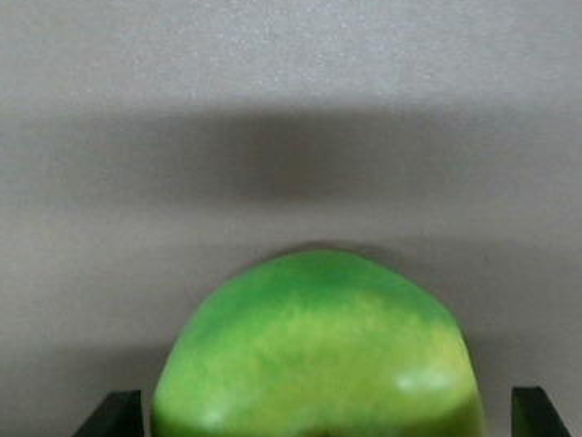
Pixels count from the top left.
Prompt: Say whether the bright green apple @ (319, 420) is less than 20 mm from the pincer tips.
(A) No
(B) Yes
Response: (A)

